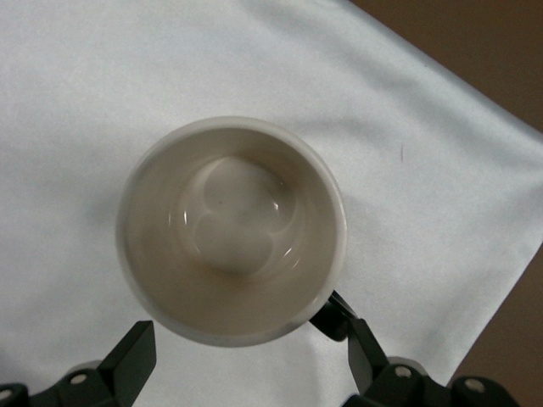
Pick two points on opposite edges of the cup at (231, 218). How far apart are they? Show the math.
Real size ≈ 13.2 cm
Endpoints: (231, 117), (231, 346)
Size in the image = 346 - 117 = 229 px
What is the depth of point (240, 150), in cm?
20.7
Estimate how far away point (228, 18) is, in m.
0.211
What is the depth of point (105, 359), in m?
0.115
